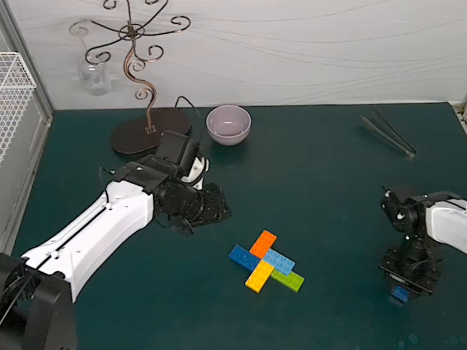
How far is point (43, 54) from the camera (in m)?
1.114
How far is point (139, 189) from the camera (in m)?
0.601
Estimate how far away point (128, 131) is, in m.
1.170
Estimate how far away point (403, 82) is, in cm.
120.4
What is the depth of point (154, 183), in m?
0.614
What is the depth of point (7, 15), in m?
1.004
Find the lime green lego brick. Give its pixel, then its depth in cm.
(294, 282), 91.3 cm
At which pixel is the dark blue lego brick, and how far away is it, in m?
(238, 253), 0.941 m
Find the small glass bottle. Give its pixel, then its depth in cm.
(95, 77), 100.5 cm
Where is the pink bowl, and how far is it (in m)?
(227, 125), 1.154 m
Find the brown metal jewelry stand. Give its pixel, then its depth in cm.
(135, 138), 114.3 cm
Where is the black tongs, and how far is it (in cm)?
(398, 142), 115.4 cm
